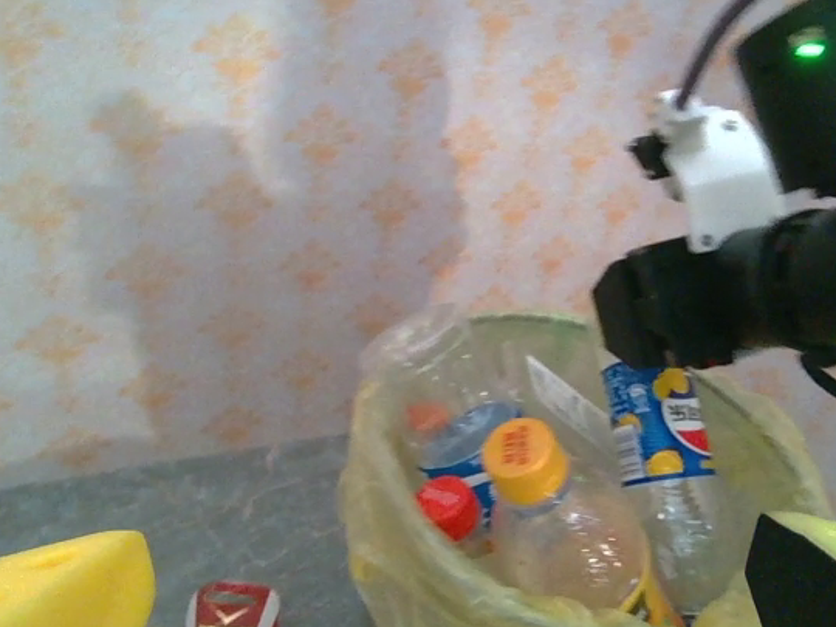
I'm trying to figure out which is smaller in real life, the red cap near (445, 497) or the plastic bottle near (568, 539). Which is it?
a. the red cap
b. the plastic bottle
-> a
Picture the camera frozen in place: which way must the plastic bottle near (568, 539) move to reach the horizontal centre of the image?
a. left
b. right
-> a
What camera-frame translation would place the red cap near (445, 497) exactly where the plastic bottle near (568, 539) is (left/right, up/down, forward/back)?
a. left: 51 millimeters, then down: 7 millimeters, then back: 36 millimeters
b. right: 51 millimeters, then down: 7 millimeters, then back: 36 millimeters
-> b
